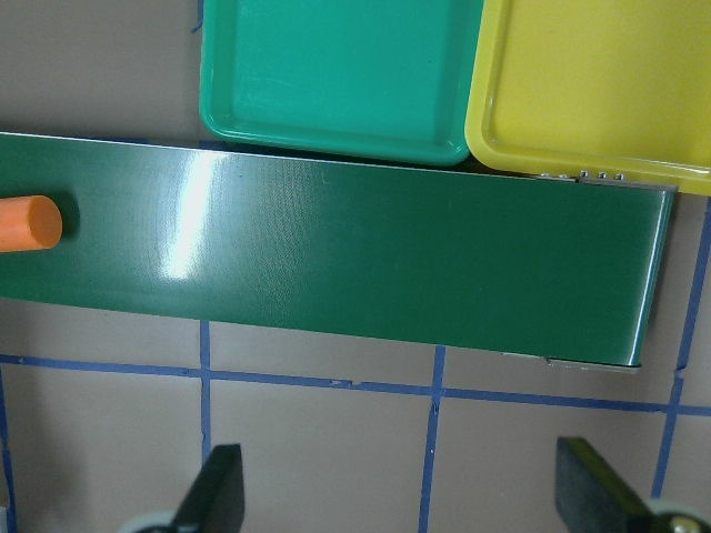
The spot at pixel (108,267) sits 45.7 centimeters from the camera.
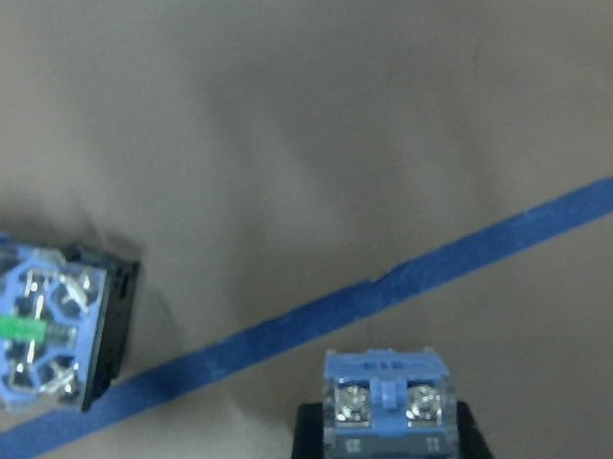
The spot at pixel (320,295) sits 16.3 centimeters from the camera.
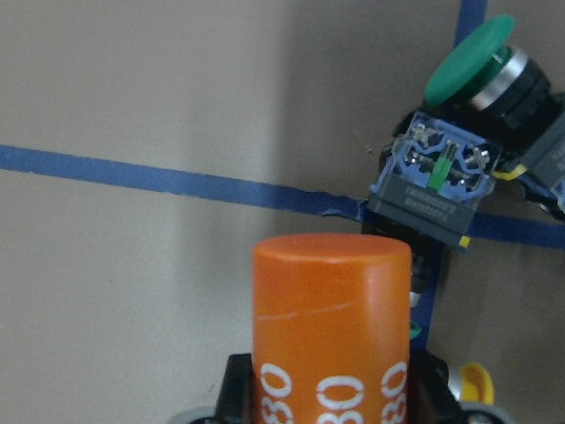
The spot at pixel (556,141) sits 16.1 centimeters from the camera.
